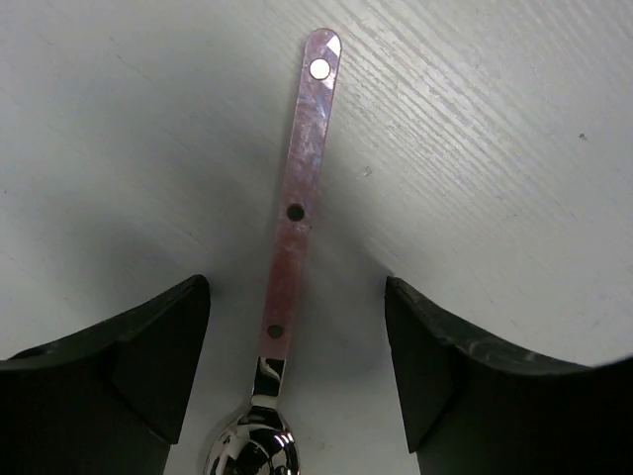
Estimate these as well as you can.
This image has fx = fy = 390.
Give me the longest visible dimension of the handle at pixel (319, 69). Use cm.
11.8 cm
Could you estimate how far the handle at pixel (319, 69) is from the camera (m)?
0.123 m
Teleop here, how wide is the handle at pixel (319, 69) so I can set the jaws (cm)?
1.2 cm
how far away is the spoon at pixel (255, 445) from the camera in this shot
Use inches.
6.1 in
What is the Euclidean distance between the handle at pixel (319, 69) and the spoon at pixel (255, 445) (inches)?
5.6 in
